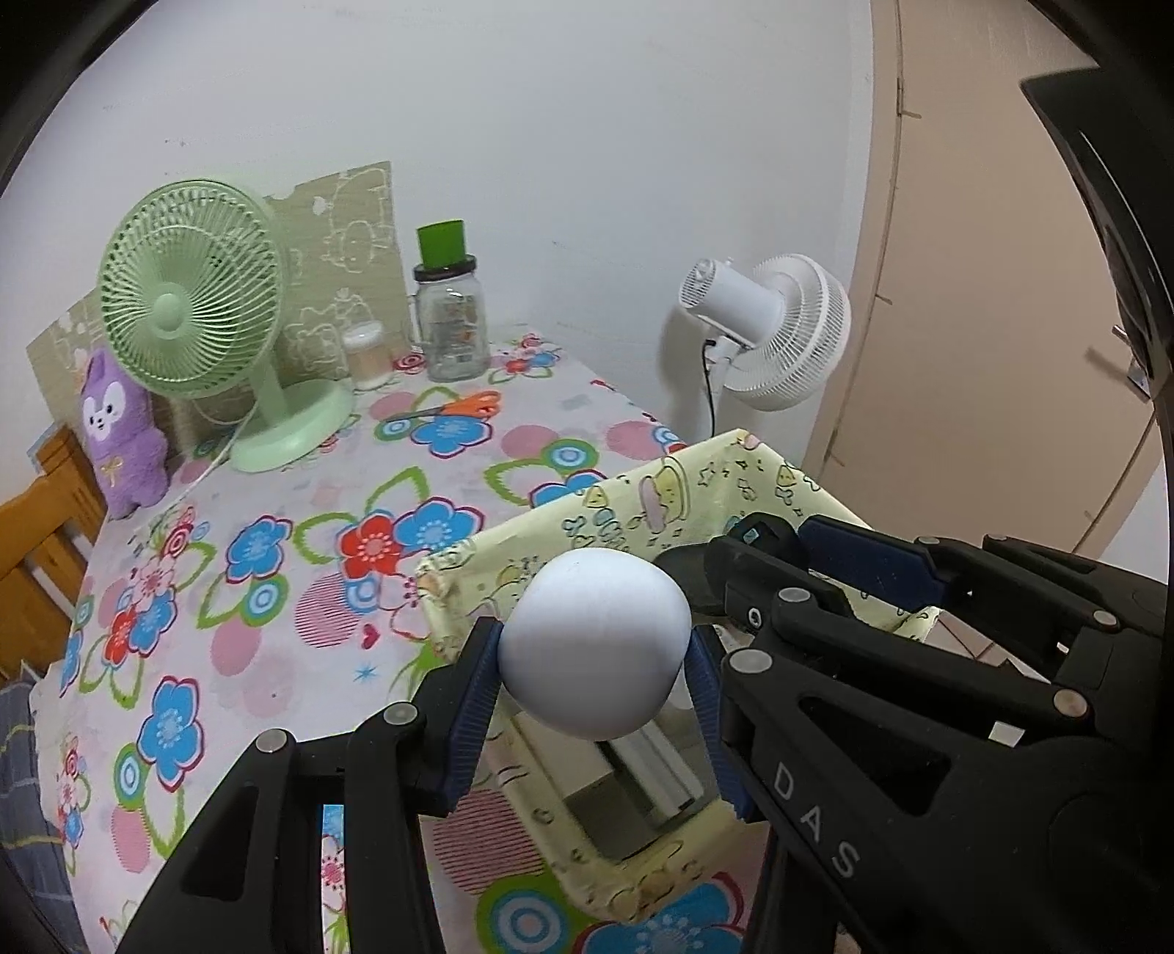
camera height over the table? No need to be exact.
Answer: 24 cm.
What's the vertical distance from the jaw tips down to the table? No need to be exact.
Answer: 12 cm.
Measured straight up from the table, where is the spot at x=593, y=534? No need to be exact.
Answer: 8 cm.
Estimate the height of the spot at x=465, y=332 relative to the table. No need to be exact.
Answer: 6 cm.
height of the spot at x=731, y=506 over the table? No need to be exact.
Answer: 5 cm.
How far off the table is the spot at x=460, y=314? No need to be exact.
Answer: 8 cm.
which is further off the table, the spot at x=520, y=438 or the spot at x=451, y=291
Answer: The spot at x=451, y=291.
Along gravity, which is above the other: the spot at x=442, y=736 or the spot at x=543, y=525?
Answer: The spot at x=442, y=736.
